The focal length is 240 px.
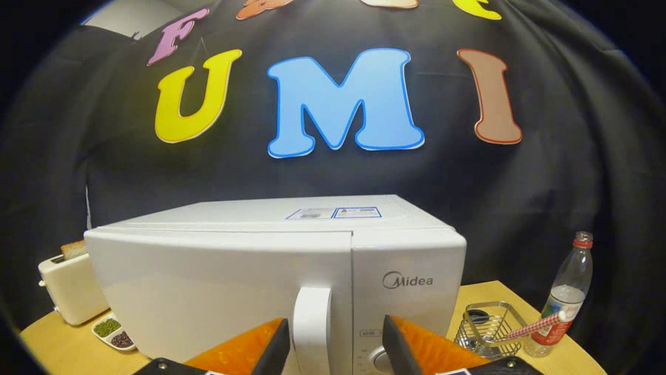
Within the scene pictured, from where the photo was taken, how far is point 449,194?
1.561ft

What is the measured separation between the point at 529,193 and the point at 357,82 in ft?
1.59

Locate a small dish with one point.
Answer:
[115,332]

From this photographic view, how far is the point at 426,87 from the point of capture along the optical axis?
47.8 centimetres

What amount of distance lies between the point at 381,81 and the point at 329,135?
0.623ft

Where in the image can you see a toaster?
(72, 285)

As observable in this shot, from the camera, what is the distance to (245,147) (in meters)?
0.55

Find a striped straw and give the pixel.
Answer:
(535, 325)

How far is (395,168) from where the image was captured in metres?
0.50

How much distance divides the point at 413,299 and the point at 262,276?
10.0 centimetres

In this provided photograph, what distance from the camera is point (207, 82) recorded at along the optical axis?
0.56m

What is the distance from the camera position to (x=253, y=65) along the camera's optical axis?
548 millimetres

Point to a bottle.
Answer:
(564,296)

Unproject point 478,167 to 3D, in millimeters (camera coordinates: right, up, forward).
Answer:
(314, 62, 461)

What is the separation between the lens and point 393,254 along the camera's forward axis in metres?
0.13

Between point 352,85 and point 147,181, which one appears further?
point 147,181

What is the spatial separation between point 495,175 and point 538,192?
0.12m

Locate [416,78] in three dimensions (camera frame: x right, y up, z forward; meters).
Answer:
(0.185, 0.296, 0.481)

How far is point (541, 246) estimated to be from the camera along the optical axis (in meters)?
0.40

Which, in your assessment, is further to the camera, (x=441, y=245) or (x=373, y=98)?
(x=373, y=98)

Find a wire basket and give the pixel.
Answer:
[488,325]
